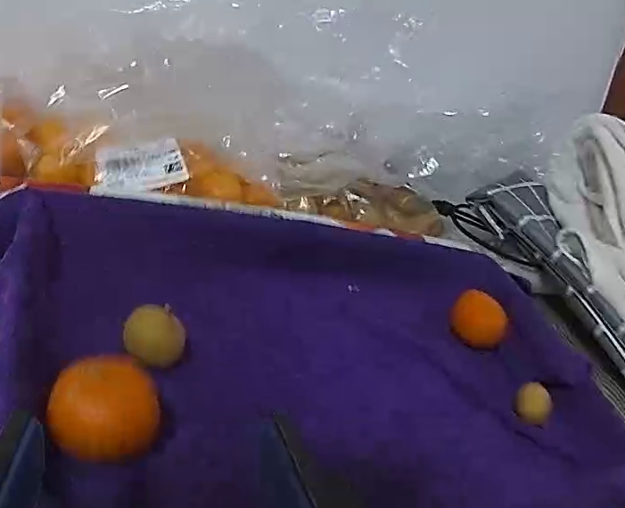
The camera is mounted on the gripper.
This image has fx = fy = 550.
**Camera distance of point <552, 35> (cm)? Round it.**
roughly 58 cm

**Quick one: point <4, 207> or point <173, 279>, which is farther out from the camera?**
point <173, 279>

**Please tell me whether point <384, 162> or point <196, 260> is farther from the camera.**
point <384, 162>

